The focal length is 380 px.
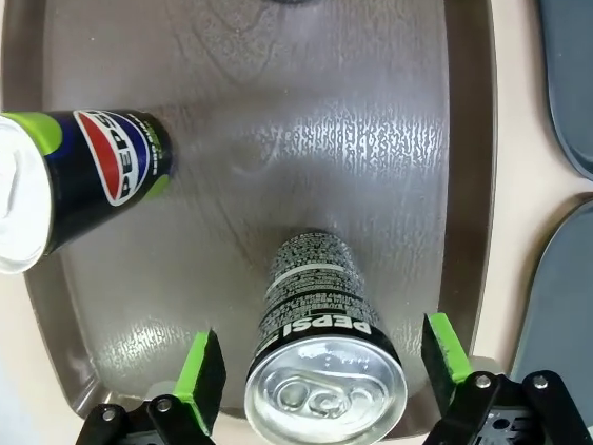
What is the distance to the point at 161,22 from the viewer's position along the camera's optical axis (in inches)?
7.42

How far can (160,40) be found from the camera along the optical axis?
191 mm

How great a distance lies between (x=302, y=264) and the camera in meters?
0.171

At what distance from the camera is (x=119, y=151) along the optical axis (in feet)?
0.457

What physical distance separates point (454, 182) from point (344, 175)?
0.066 meters

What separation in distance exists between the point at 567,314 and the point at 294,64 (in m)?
0.271

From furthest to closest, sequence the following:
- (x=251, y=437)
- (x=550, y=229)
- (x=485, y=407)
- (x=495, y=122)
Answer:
(x=251, y=437) → (x=550, y=229) → (x=495, y=122) → (x=485, y=407)

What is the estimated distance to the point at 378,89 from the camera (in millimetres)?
199

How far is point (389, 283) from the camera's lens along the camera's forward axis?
0.754ft

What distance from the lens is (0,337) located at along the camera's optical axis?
25.5 cm

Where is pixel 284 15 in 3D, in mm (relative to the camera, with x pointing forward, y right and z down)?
(188, -7, -113)

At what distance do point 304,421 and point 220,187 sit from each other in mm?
141

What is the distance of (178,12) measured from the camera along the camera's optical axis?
18.7 centimetres

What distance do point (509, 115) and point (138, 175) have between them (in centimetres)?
21.2

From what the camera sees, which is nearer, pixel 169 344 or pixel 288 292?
pixel 288 292

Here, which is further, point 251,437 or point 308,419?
point 251,437

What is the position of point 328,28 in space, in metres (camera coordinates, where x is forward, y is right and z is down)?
(0.190, 0.017, -0.105)
